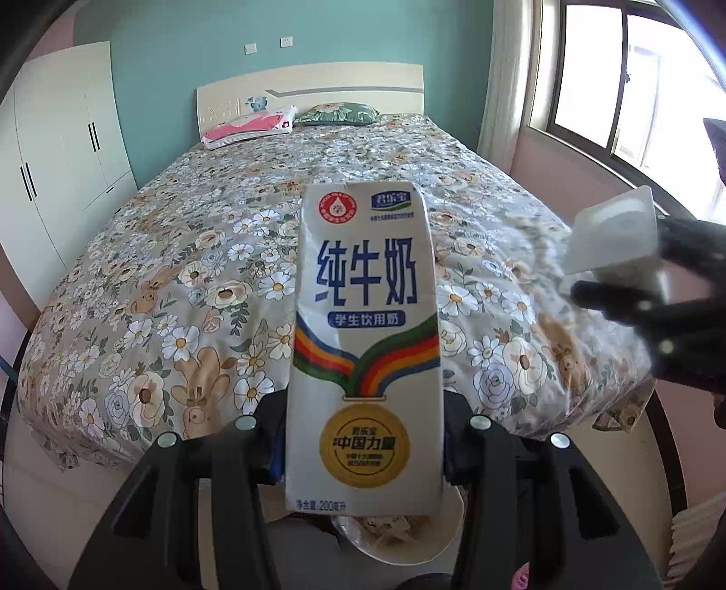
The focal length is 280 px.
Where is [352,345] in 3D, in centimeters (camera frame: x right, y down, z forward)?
(-0.4, 1.3, 8.3)

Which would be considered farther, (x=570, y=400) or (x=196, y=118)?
(x=196, y=118)

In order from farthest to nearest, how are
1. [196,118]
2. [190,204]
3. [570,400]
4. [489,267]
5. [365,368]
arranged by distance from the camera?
[196,118] → [190,204] → [489,267] → [570,400] → [365,368]

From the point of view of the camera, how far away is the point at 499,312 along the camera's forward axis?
434mm

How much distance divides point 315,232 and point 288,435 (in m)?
0.068

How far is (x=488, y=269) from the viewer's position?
0.524m

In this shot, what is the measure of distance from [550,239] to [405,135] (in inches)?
45.09

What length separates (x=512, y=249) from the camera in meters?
0.585

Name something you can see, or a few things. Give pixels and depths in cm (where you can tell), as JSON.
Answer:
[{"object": "white wardrobe", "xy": [59, 150]}, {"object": "window", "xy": [635, 82]}, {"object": "cup", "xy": [613, 241]}, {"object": "white liner", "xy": [399, 536], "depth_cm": 52.8}, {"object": "tall white milk carton", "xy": [365, 318], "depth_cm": 8.6}, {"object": "flowered bed", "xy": [182, 272], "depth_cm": 52.2}]

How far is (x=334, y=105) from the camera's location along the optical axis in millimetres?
1523

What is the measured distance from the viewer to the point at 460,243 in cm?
58.2

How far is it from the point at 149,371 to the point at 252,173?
0.910 meters

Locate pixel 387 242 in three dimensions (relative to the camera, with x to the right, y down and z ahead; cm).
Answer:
(0.7, -2.0, 9.3)

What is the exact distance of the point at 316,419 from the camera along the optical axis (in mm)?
75

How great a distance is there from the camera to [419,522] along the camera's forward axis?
55.2 centimetres

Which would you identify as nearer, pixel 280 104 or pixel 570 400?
pixel 570 400

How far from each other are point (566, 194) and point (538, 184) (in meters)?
0.277

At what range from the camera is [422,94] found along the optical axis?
5.547 ft
